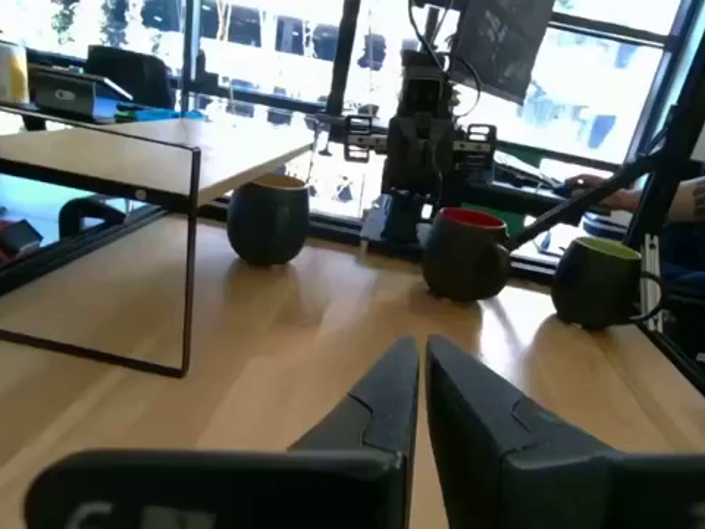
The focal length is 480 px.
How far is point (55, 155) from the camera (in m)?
0.362
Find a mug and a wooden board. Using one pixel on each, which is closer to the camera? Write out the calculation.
Mug: at (464, 265), depth: about 59.8 cm
Wooden board: at (8, 404), depth: about 31.7 cm
Depths: 31.7 < 59.8
Closer: wooden board
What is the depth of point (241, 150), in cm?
52.2
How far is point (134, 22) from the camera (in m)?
3.085
